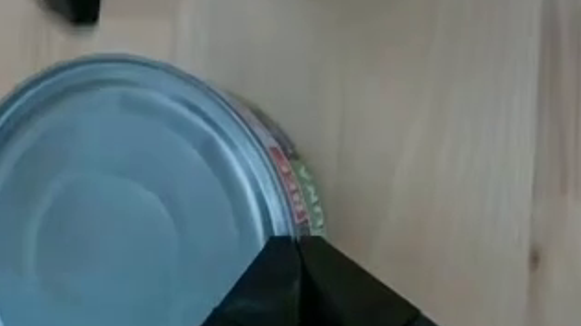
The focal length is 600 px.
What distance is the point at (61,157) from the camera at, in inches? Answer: 4.8 in, roughly.
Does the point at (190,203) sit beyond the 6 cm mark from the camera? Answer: yes
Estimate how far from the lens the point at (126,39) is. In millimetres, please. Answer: 164 mm.
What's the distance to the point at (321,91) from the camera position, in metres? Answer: It's about 0.157 m away.
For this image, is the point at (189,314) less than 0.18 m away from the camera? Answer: yes
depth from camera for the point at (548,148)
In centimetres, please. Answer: 15.0 cm.
